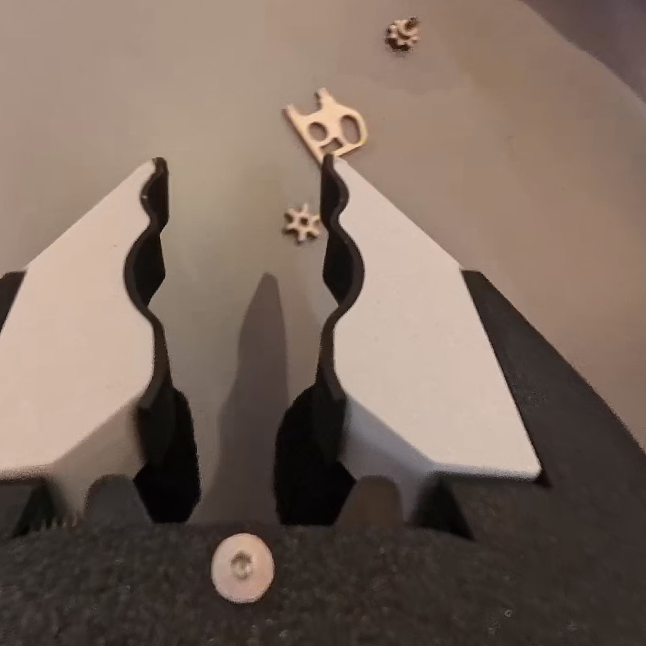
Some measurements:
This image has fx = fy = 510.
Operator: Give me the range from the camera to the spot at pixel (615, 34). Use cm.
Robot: around 27.9 centimetres
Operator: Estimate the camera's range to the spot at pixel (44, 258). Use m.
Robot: around 0.090 metres
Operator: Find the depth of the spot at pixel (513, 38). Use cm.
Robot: around 25.3 centimetres
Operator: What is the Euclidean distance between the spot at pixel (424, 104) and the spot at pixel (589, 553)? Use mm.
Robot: around 207 millimetres
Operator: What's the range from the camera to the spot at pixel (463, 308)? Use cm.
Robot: around 9.2 centimetres
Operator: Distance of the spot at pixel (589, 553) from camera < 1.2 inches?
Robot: no
